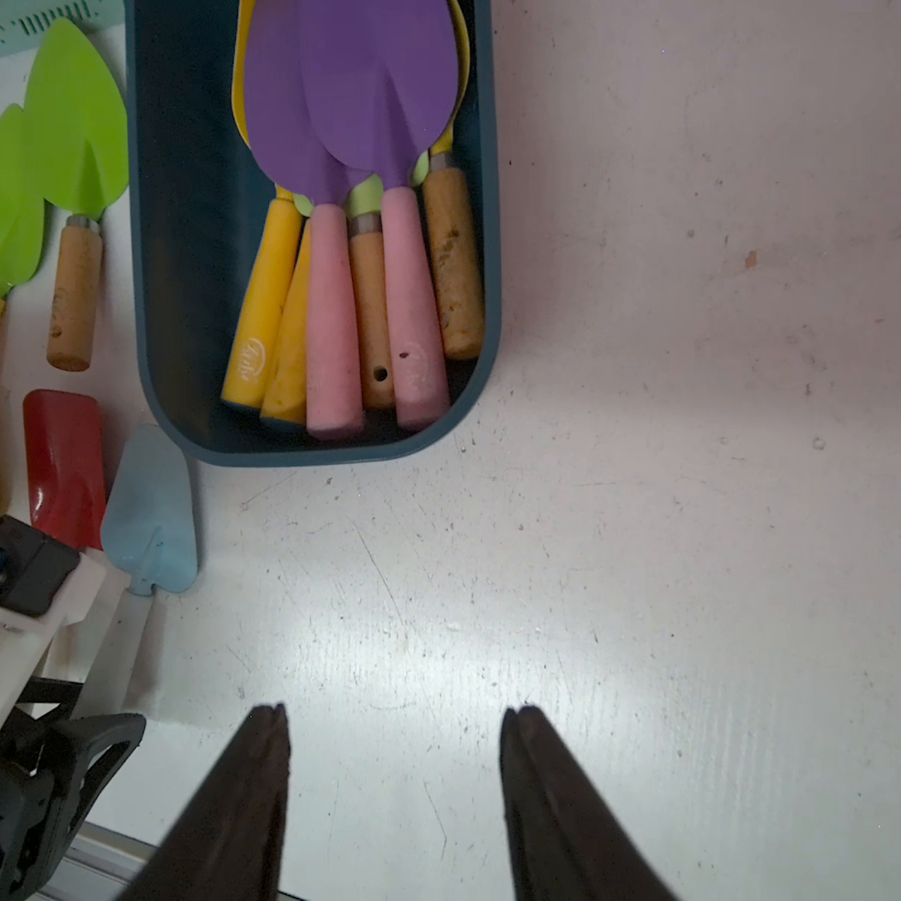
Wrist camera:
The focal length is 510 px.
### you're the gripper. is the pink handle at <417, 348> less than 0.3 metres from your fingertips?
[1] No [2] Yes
2

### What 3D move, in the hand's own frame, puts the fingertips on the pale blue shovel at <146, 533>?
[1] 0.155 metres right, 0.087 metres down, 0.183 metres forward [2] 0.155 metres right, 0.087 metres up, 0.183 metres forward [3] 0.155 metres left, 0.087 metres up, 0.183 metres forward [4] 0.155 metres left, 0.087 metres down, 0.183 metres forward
4

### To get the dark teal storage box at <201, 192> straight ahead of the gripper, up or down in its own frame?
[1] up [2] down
1

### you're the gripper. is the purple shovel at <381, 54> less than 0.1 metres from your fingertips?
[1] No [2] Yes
1

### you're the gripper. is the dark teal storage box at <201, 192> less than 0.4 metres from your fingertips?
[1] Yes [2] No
1

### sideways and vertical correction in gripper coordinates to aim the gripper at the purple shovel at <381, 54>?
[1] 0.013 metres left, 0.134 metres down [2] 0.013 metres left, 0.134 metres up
2

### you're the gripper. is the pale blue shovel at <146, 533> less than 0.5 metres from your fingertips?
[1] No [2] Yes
2

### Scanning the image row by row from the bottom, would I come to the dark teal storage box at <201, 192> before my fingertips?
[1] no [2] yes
1

